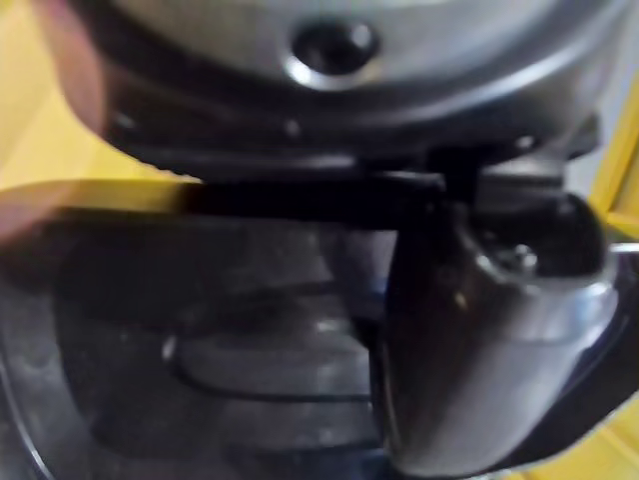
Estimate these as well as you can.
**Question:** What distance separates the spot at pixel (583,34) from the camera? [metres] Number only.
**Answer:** 0.040

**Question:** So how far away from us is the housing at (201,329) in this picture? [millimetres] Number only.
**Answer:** 105

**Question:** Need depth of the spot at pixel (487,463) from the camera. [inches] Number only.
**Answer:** 2.9

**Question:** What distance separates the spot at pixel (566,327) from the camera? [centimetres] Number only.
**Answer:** 4.8

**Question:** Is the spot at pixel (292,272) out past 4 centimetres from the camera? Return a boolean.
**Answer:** true

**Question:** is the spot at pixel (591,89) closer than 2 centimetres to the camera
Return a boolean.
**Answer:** false

